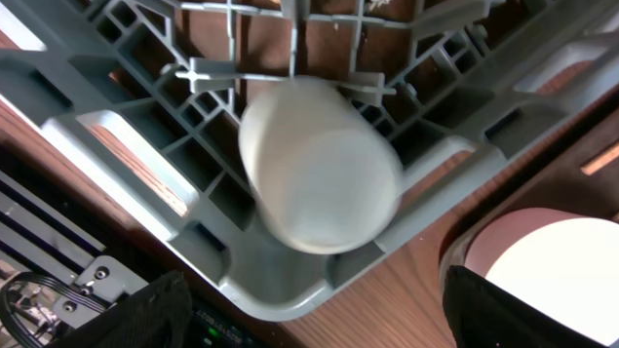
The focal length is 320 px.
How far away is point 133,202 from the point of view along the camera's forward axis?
0.132 meters

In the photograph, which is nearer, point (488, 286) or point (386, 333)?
point (488, 286)

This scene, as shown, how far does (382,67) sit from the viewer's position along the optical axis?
21.0 centimetres

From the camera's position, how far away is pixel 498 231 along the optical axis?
22.5cm

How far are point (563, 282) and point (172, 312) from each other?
0.262 metres

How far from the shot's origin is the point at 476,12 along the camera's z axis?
18.7 centimetres

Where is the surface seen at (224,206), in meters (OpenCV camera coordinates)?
(-0.050, 0.019, 0.185)

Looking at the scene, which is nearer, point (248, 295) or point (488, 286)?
point (488, 286)

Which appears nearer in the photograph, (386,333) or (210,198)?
(210,198)

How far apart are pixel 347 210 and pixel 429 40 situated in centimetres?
14.1

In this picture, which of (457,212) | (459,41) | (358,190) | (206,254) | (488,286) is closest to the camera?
(488,286)

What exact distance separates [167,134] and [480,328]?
187 millimetres

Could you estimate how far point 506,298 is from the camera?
0.233ft

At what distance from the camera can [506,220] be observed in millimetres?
231

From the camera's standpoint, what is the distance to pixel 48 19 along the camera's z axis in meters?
0.158

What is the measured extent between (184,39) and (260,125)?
102 mm

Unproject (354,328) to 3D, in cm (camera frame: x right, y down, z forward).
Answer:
(3.9, 13.6, 27.7)

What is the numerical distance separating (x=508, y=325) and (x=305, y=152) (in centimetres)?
7.9

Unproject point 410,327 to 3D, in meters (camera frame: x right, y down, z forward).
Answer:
(0.089, 0.135, 0.278)

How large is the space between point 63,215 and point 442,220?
10.89 inches

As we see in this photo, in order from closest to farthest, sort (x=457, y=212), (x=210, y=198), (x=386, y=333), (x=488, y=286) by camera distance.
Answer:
(x=488, y=286) < (x=210, y=198) < (x=457, y=212) < (x=386, y=333)

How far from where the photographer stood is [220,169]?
215 mm

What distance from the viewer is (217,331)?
0.797 feet
